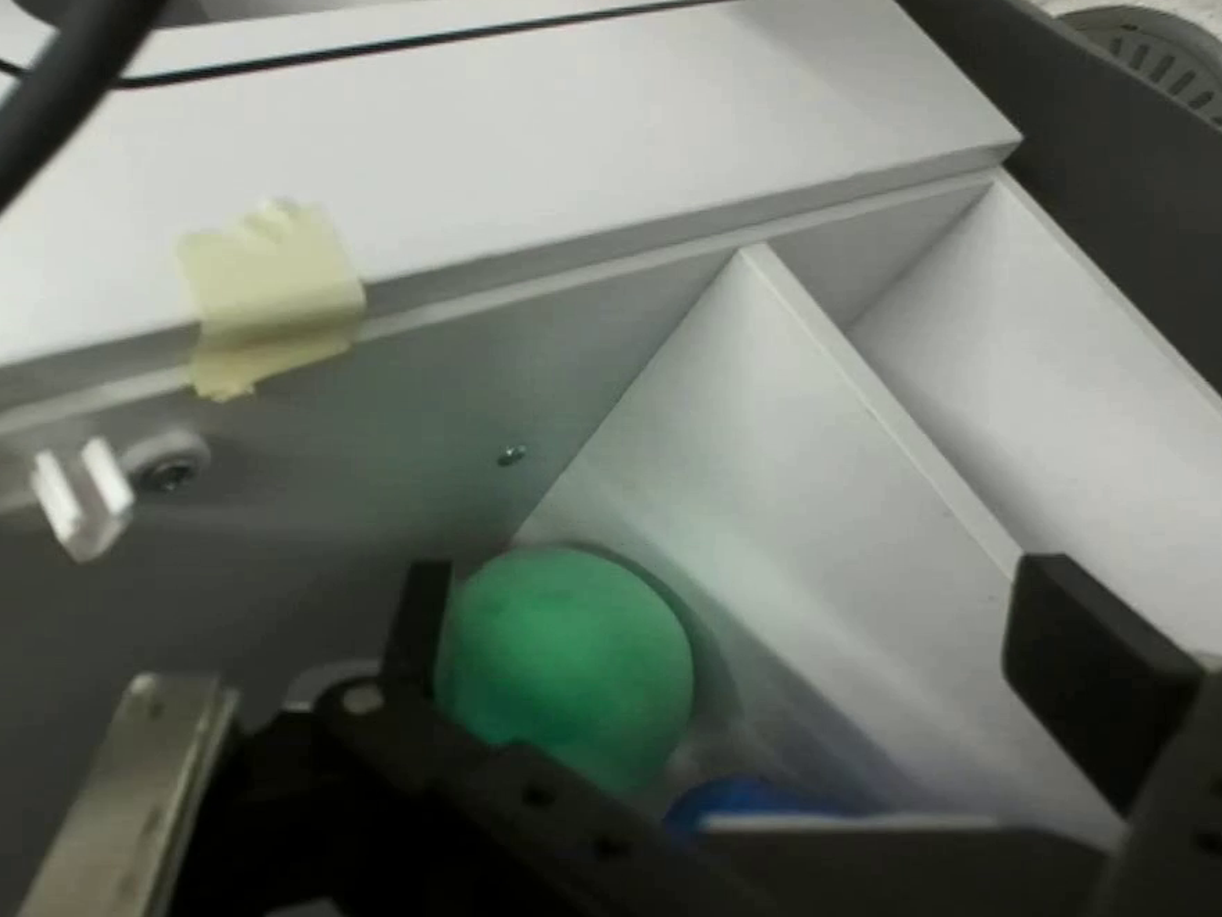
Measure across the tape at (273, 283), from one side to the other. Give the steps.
Actual size ≈ 2.1 cm
Edges: (234, 226), (290, 368)
Size in pixels = √((290 - 234)² + (368 - 226)²) = 153 px
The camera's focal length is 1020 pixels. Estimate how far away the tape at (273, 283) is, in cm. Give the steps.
Distance = focal length × actual size / size in pixels = 1020 × 2.1 / 153 = 14.0 cm
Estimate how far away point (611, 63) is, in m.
0.21
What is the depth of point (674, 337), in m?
0.23
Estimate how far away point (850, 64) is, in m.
0.26
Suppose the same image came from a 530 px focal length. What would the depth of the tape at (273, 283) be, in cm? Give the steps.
Distance = focal length × actual size / size in pixels = 530 × 2.1 / 153 = 7.3 cm
